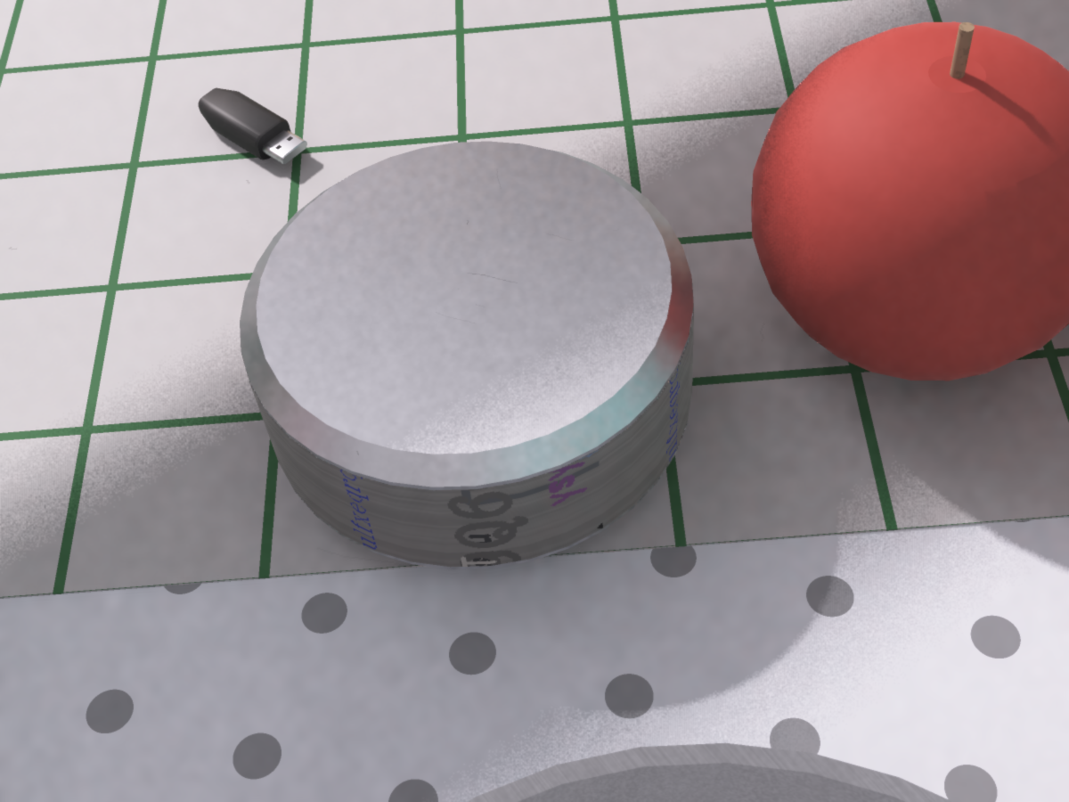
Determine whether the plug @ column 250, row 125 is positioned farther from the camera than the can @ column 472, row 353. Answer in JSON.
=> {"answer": true}
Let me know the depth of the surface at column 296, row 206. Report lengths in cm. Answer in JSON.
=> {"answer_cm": 33.5}
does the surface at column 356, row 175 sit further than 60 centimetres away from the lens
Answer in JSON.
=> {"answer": false}
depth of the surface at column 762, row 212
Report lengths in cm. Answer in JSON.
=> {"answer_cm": 27.1}
